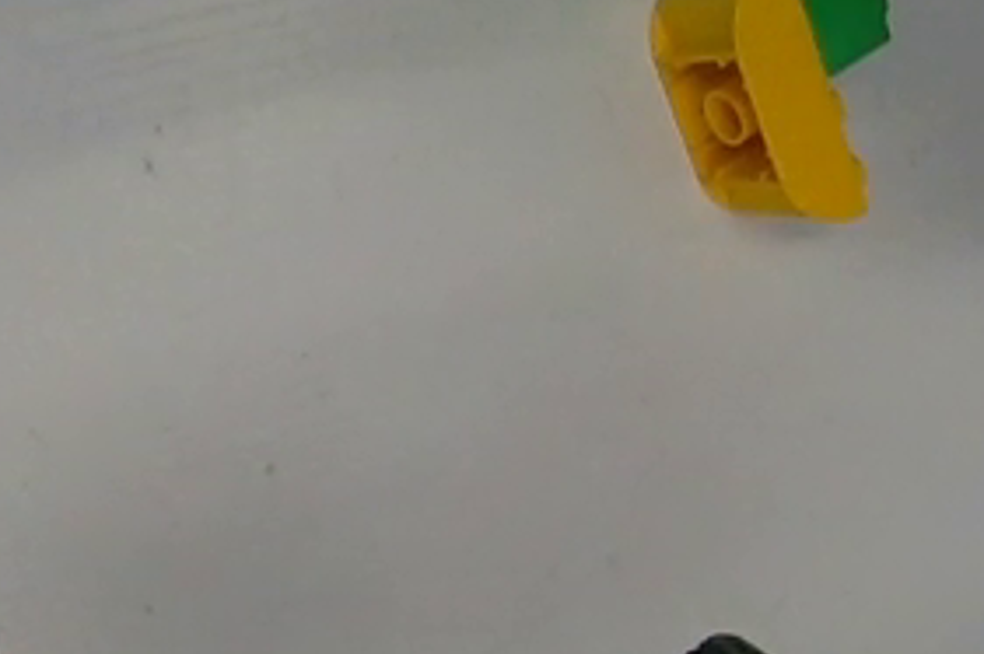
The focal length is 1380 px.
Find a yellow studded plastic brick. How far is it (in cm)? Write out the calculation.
Position in the image: (730, 36)
Edge pixels: (681, 123), (825, 70)
Apparent span = √((825 - 681)² + (123 - 70)²) = 153 px
True span ≈ 3.4 cm
Distance from the camera = focal length · true span / apparent span = 1380 · 3.4 / 153 = 30.7 cm
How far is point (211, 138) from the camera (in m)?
0.28
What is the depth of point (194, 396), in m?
0.29
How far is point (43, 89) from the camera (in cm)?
26.1
